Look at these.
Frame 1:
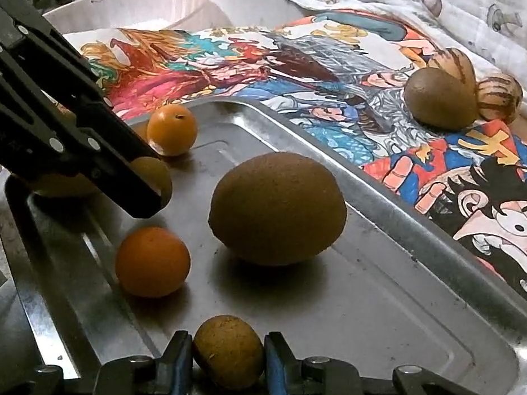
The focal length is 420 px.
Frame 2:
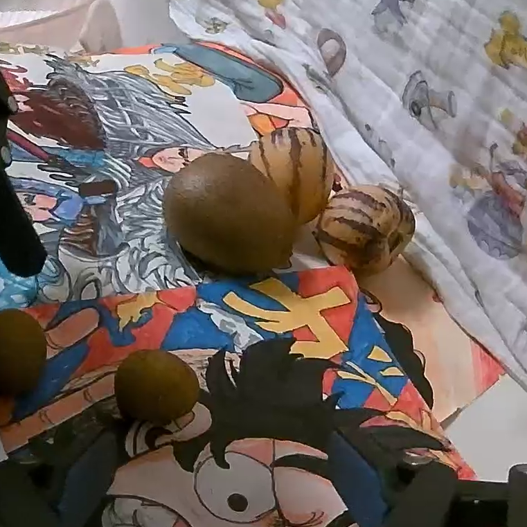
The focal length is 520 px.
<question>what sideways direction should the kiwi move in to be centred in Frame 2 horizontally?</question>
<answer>right</answer>
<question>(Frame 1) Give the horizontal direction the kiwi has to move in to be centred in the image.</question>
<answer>left</answer>
